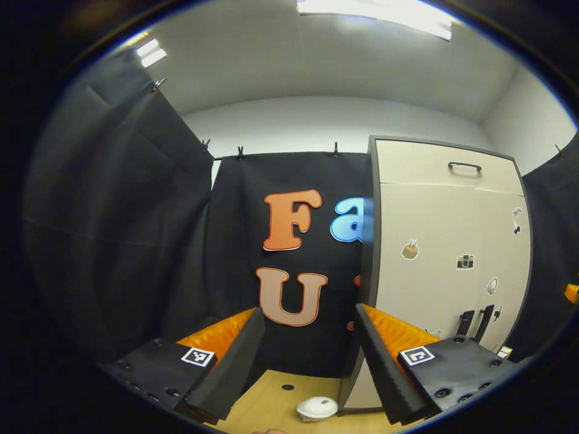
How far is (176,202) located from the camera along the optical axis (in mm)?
708

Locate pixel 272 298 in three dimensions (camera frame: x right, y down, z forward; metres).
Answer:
(-0.086, 0.416, 0.805)

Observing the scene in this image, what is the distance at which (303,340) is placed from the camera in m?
0.726

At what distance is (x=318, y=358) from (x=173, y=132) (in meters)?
1.303

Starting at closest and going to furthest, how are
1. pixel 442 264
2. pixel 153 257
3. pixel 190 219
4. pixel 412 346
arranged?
pixel 412 346, pixel 442 264, pixel 153 257, pixel 190 219

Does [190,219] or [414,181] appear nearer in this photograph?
[414,181]

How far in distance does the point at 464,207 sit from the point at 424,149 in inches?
8.68

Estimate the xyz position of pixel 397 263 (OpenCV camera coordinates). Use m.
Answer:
(0.238, 0.119, 0.368)

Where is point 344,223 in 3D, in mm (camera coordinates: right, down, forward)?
(239, 34, 815)

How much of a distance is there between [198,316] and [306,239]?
66.2 cm

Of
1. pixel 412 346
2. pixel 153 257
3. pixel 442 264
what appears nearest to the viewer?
pixel 412 346

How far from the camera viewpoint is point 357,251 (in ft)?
2.538

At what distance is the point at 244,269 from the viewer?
87.9cm

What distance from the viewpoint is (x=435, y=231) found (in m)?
0.363

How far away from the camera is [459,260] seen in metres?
0.321

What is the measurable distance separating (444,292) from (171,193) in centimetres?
96.5

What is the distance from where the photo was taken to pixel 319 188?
0.898m

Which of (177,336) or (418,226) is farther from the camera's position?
(177,336)

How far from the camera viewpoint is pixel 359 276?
29.09 inches

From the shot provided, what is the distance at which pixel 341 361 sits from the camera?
2.130 ft

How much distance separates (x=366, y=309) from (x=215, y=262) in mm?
846

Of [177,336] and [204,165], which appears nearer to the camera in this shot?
[177,336]

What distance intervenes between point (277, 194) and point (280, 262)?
36.6 cm
